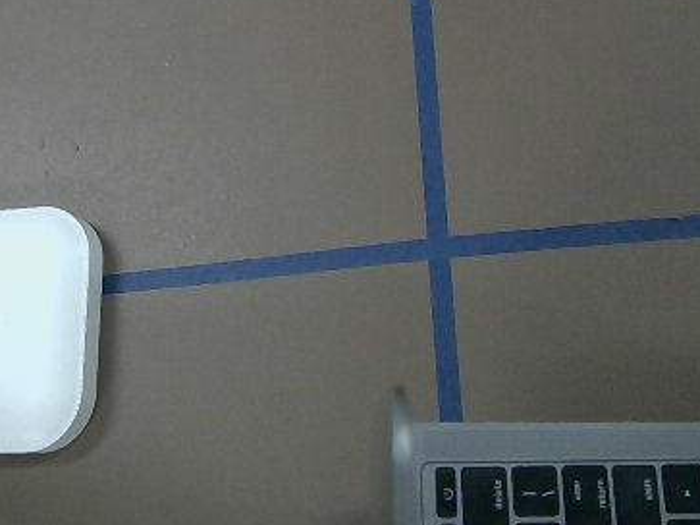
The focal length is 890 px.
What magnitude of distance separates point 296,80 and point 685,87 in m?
0.182

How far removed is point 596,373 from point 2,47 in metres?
0.357

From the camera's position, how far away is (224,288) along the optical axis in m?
0.432

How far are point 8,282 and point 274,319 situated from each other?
0.449 feet

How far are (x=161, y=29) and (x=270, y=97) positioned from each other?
7.6 cm

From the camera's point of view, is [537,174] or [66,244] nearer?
[537,174]

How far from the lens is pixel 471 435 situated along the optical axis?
0.310 meters

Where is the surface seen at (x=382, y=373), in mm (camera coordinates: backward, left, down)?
(-407, -15, 50)

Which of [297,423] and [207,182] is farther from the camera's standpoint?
[207,182]

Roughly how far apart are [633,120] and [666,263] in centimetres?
6.6

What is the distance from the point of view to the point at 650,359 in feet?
1.254

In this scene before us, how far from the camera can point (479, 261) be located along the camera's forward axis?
0.406 metres

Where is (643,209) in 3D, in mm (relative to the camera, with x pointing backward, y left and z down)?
(-395, -128, -23)

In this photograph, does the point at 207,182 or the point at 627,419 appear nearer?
the point at 627,419

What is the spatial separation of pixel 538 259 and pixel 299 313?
0.112m

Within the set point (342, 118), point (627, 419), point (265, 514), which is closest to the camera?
point (627, 419)

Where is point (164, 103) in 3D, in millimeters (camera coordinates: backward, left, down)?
(-460, 96, -83)

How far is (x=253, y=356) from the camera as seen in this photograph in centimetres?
42.3

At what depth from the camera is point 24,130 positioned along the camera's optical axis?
47.6 cm

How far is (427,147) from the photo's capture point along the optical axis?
0.423 m

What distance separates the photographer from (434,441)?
1.008 ft

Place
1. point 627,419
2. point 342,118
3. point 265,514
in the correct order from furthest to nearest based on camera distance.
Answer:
point 342,118
point 265,514
point 627,419

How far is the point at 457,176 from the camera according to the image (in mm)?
417
